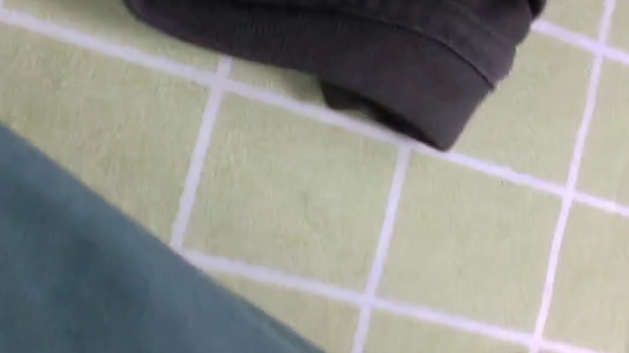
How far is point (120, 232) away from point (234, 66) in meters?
0.046

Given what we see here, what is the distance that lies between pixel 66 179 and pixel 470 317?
107mm

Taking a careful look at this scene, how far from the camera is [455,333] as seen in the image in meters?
0.260

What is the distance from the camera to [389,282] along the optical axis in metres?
0.252

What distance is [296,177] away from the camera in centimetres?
24.2

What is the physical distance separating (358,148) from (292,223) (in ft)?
0.080

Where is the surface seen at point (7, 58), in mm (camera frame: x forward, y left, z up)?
(216, 62, 24)

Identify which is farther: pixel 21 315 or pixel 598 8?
pixel 598 8

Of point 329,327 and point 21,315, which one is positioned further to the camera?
point 329,327

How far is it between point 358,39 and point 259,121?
0.032m

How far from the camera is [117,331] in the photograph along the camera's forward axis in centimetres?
21.1

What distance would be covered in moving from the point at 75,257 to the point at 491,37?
0.331 feet

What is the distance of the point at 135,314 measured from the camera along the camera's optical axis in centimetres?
21.2

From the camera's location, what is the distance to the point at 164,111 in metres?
0.229

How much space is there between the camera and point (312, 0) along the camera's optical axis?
0.219 meters

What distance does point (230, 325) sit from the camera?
22.0cm

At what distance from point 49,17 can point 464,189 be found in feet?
0.354

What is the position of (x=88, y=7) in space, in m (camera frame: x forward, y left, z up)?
(0.222, 0.048, 0.036)

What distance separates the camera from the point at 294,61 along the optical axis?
22.2 centimetres

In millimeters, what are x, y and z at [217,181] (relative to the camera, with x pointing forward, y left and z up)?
(235, 22, -1)
